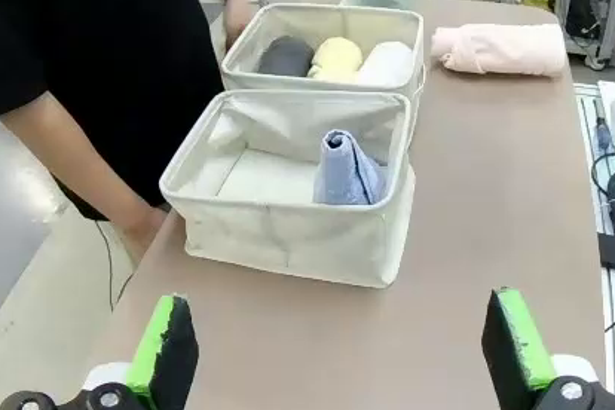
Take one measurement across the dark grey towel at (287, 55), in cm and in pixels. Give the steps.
Actual size ≈ 8.7 cm
Edge pixels: (263, 53), (312, 58)
Size in the image = √((312 - 263)² + (58 - 53)²) = 49 px
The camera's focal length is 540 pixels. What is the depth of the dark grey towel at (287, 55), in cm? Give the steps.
Distance = focal length · actual size / size in the image = 540 · 8.7 / 49 = 95.9 cm
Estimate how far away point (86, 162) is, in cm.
69.4
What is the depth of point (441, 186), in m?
0.75
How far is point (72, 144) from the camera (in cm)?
66.7
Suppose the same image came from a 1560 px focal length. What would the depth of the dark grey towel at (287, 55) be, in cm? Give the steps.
Distance = focal length · actual size / size in the image = 1560 · 8.7 / 49 = 277.0 cm
